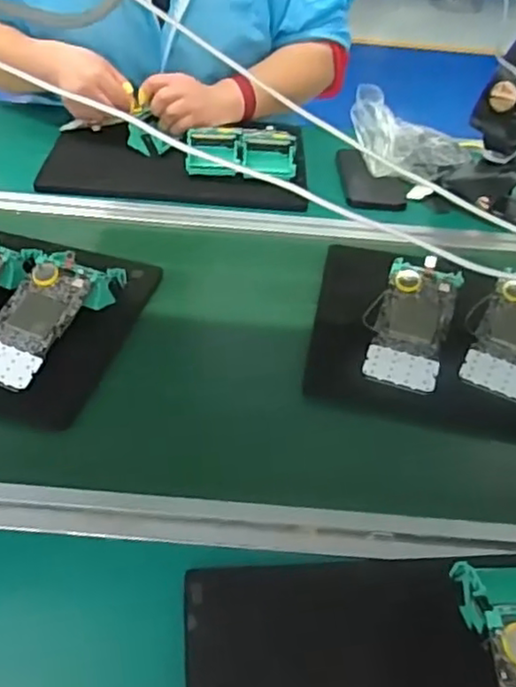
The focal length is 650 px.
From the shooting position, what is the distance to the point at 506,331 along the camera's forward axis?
654 mm

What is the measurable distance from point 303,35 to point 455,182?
1.165 ft

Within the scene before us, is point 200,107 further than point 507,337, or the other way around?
point 200,107

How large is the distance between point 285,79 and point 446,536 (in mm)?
832

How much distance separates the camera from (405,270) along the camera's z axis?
67.5 centimetres

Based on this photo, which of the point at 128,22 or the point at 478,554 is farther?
the point at 128,22

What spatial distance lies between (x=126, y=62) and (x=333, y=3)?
328mm

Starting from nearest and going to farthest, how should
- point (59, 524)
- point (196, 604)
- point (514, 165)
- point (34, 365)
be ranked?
point (196, 604)
point (59, 524)
point (34, 365)
point (514, 165)

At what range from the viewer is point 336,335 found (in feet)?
2.15

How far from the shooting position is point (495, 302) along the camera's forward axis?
0.67 metres

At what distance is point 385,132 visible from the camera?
2.968 ft

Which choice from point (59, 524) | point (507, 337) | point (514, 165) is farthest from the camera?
point (514, 165)

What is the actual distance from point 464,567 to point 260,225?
52.7 cm

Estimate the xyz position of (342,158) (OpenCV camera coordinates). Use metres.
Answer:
(0.126, -0.273, 1.001)

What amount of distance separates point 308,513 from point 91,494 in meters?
0.17

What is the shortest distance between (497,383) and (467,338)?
54mm

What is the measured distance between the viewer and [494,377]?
24.56 inches

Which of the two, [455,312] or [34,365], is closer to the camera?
[34,365]

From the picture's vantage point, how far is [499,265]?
717 millimetres

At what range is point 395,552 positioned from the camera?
0.47 m

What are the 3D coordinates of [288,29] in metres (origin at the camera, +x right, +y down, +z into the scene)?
(0.045, -0.481, 1.046)

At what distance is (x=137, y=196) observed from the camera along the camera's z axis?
89.5 cm

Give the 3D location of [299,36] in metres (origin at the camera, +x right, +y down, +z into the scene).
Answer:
(0.064, -0.475, 1.056)
